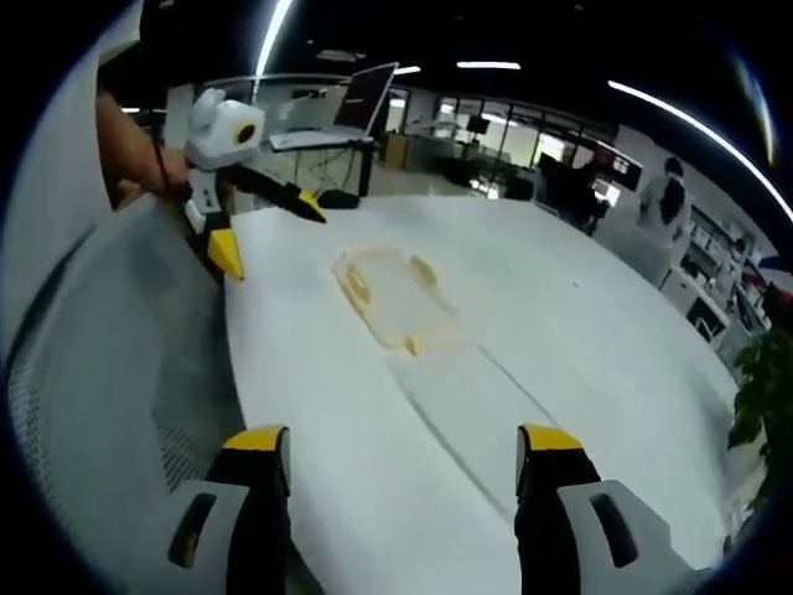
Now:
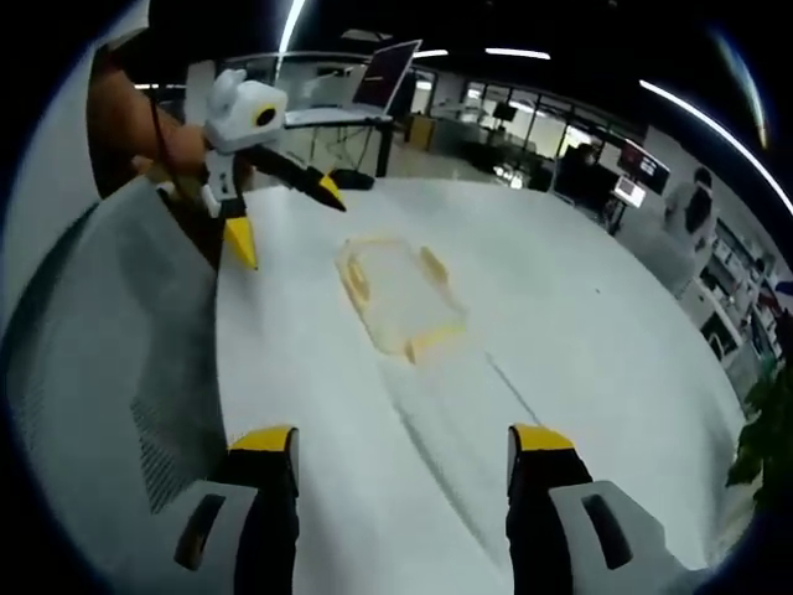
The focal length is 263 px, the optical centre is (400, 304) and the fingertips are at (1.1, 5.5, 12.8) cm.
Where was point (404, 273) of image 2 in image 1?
[398, 279]
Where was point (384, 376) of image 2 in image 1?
[390, 368]
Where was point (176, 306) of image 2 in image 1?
[187, 318]
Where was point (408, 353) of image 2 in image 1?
[409, 348]
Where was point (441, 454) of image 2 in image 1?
[452, 434]
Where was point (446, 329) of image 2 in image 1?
[441, 326]
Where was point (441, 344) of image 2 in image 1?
[438, 340]
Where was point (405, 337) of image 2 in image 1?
[405, 335]
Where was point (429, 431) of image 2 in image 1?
[437, 414]
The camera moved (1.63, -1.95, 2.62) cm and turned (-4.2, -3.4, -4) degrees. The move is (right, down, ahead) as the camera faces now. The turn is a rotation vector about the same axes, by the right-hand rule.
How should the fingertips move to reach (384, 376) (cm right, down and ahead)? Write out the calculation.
Match in image 1: (390, 368)
Lens distortion: small
With the camera's turn undone = (390, 368) rotated by (4.2, 3.4, 4) degrees = (402, 348)
Disparity in y = 348 − 376 = -28 px
Pixels from centre = 348 − 304 = 44 px
Depth = (focal length × move down − pixels from centre × move ahead) / disparity = (263 × (-1.95) − 44 × 2.62) / (-28) = (-512.85 − 115.28) / (-28) = -628.13 / (-28) = 22.4 cm
Right of the camera ≈ -1.4 cm
Down from the camera ≈ 6.3 cm
From the fingertips = (right, down, depth) − fingertips = (-1.4, 6.3, 22.4) − (1.1, 5.5, 12.8) = (-2.5, 0.8, 9.6) cm
Between the fingers? no
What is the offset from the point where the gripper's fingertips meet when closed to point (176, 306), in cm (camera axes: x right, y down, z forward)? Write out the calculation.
Match in image 1: (187, 318)
Lens distortion: too large to triangulate
Depth ≈ 20.3 cm
Right of the camera ≈ -23.7 cm
Down from the camera ≈ 0.2 cm
From the fingertips = (right, down, depth) − fingertips = (-23.7, 0.2, 20.3) − (1.1, 5.5, 12.8) = (-24.8, -5.3, 7.5) cm
Between the fingers? no
